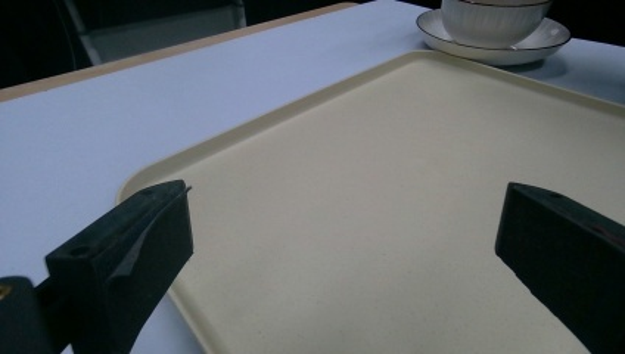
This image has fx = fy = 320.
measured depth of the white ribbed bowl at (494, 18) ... 33.5 centimeters.
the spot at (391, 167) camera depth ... 24.4 centimeters.
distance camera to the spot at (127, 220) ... 6.7 centimeters.
